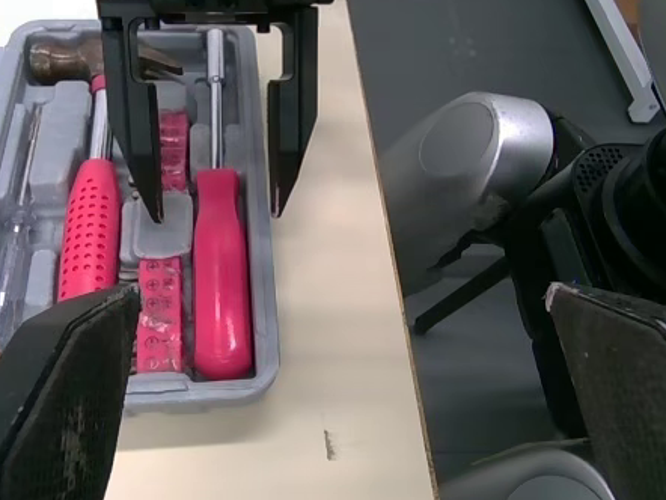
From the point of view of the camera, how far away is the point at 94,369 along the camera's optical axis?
77mm

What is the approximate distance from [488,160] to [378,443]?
21.7 centimetres

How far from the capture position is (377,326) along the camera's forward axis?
0.243 m

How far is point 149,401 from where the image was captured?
0.625 ft

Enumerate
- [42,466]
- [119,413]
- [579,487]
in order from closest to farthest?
1. [42,466]
2. [119,413]
3. [579,487]

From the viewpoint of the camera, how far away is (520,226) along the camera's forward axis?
0.385 m

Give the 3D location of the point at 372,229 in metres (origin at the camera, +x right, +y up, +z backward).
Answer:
(0.018, 0.009, -0.269)

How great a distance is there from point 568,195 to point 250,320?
0.727 ft

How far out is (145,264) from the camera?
221 millimetres

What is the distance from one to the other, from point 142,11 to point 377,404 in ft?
0.531

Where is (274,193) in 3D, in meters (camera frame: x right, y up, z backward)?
(-0.022, 0.021, -0.222)

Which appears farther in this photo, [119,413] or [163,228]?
[163,228]

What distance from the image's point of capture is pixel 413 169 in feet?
1.367

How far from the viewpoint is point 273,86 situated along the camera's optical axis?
0.675ft

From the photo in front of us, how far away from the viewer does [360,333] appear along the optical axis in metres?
0.240

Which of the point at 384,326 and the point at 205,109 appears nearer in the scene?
the point at 384,326

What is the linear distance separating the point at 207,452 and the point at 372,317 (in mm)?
84

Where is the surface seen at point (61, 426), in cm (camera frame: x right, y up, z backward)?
(-3.1, -2.0, -6.5)

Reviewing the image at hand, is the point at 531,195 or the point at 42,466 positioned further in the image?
the point at 531,195

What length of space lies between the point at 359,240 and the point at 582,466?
0.465ft

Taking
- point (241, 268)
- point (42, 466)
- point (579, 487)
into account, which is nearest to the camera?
point (42, 466)

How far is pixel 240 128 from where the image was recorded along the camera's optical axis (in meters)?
0.264

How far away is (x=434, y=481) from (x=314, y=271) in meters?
0.094
